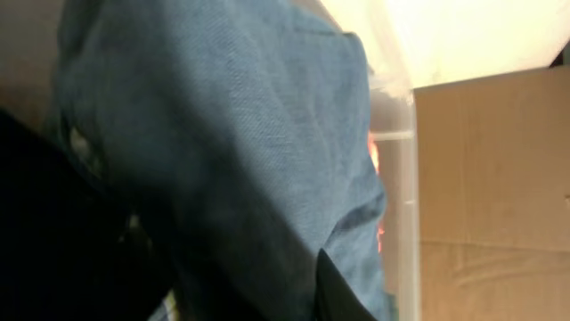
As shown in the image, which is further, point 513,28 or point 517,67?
point 517,67

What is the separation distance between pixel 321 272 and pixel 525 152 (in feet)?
2.682

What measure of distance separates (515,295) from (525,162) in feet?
1.016

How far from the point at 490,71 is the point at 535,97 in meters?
0.117

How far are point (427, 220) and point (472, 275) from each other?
0.160m

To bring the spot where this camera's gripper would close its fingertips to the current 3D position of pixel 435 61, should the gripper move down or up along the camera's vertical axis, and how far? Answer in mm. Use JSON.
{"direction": "up", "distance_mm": 254}

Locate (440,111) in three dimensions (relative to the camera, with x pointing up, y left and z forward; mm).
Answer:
(132, -412, 772)

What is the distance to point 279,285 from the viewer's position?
0.079 meters

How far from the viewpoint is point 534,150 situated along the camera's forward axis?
667 millimetres

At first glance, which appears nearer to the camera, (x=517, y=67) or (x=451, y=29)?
(x=451, y=29)

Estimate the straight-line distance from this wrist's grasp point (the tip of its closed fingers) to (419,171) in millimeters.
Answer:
779

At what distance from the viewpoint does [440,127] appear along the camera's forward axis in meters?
0.769

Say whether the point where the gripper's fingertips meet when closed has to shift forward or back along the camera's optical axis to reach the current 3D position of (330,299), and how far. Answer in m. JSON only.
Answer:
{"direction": "back", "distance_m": 0.032}

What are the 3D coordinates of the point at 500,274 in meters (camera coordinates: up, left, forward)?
(-0.269, -0.507, 0.681)

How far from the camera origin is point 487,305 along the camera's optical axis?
27.05 inches

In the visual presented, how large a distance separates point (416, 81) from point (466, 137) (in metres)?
0.193

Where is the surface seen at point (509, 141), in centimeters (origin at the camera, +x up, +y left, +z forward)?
(4.8, -53.9, 69.2)

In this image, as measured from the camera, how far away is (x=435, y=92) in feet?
2.561

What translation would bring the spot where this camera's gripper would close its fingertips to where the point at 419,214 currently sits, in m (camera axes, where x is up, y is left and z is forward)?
(-0.110, -0.359, 0.681)

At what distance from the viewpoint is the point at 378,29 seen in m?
0.505

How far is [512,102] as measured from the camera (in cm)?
69.6

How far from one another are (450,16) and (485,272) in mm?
596

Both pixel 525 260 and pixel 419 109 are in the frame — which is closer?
pixel 525 260

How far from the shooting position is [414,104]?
0.803 m

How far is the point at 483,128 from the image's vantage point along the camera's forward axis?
72.2 centimetres
